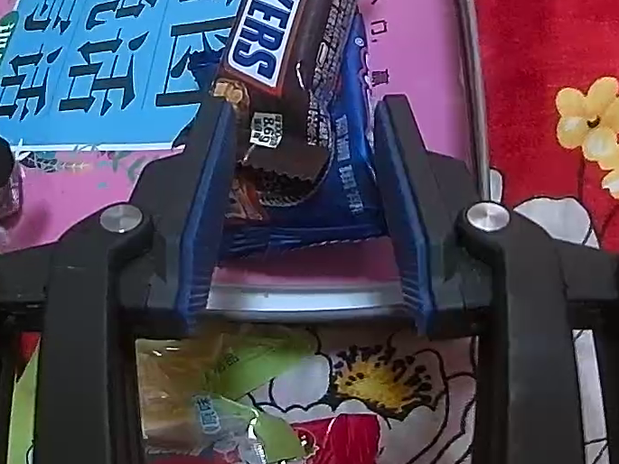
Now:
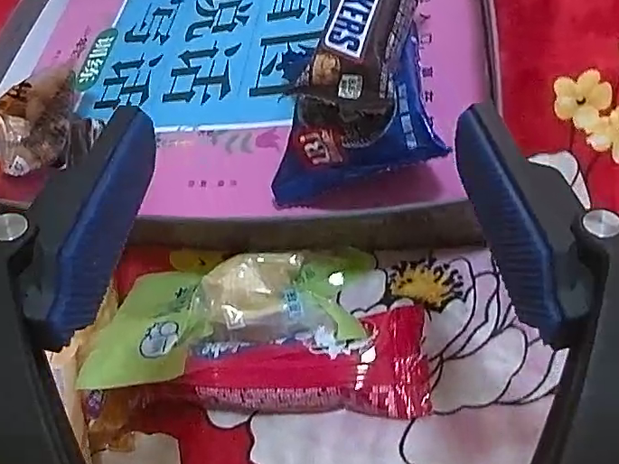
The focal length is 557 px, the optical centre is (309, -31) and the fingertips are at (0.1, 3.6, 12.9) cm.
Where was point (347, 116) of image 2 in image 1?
[266, 156]
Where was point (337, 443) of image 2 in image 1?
out of view
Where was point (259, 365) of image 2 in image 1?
out of view
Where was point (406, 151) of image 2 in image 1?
[348, 210]
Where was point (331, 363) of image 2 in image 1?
out of view
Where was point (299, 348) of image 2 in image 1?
out of view
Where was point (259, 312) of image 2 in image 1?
[163, 424]
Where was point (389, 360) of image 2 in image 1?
out of view
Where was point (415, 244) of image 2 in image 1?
[367, 324]
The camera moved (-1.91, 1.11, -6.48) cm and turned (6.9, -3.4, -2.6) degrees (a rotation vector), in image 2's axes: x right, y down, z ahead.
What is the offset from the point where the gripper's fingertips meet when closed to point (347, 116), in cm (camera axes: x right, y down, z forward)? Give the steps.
Same point in image 1: (266, 156)
Lens distortion: small
Corrected for the turn = (266, 156) rotated by (-6.9, 3.4, 2.6) degrees = (287, 232)
Shift in y = 232 − 116 = 116 px
Pixels from centre = 232 − (-31) = 263 px
Depth = (focal length × move down − pixels from centre × move ahead) ÷ shift = (557 × 1.11 − 263 × (-6.48)) ÷ 116 = (618.27 − (-1704.24)) ÷ 116 = 2322.51 ÷ 116 = 20.0 cm
Right of the camera = (x − centre x) × depth ÷ focal length = (347 − 309) × 20.0 ÷ 557 = 1.4 cm
Down from the camera = (y − centre y) × depth ÷ focal length = (116 − (-31)) × 20.0 ÷ 557 = 5.3 cm
Offset = (right, down, depth) − fingertips = (1.4, 5.3, 20.0) − (0.1, 3.6, 12.9) = (1.3, 1.7, 7.1) cm
Between the fingers? no
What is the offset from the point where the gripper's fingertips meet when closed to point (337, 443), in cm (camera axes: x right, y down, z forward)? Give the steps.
Same point in image 1: out of view, so can't triangulate
Depth by eye ≈ 12.5 cm
Right of the camera ≈ 0.9 cm
Down from the camera ≈ 14.7 cm
Offset = (right, down, depth) − fingertips = (0.9, 14.7, 12.5) − (0.1, 3.6, 12.9) = (0.8, 11.1, -0.4) cm
Between the fingers? no
